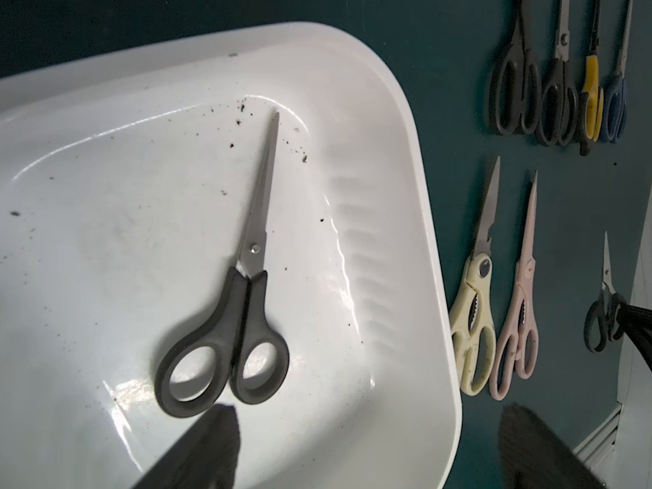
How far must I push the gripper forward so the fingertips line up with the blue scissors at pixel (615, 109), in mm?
349 millimeters

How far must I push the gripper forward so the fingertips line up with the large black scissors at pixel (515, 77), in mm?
233 millimeters

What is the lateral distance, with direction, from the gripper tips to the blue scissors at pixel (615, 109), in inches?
Right 10.5 inches

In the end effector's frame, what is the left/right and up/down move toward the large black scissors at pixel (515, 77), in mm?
Right 108 millimeters, then up 49 millimeters

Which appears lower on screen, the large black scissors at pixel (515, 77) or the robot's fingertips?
The robot's fingertips

